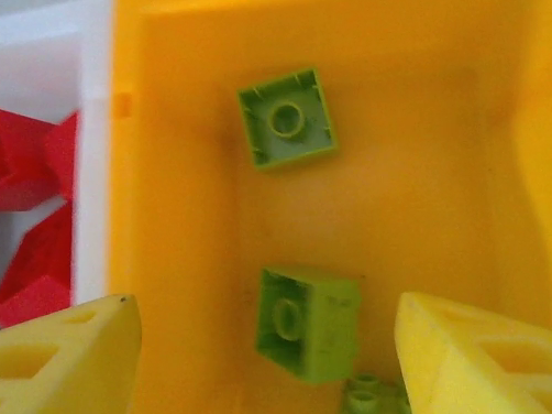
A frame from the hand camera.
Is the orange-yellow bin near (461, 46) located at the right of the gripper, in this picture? Yes
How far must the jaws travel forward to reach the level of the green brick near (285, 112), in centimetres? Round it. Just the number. 8
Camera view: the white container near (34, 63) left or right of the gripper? left
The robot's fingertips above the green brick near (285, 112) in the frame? No
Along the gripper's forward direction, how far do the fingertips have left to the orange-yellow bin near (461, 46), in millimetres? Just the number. 69
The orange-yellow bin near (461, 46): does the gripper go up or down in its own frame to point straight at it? up
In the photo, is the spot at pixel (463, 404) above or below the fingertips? Below
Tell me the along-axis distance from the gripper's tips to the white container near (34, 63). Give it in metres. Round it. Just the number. 0.08
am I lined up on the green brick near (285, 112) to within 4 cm Yes
